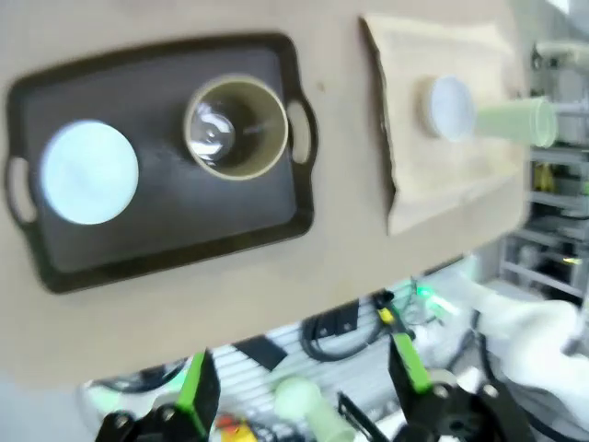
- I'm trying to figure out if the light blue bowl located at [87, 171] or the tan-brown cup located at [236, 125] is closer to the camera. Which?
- the light blue bowl
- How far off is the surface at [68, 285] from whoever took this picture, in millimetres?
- around 369 mm
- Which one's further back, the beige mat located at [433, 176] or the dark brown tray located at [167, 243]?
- the beige mat
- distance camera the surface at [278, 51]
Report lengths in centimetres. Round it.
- around 42 cm
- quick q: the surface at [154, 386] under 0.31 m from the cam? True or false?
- false
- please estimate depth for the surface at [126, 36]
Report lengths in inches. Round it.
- around 13 in
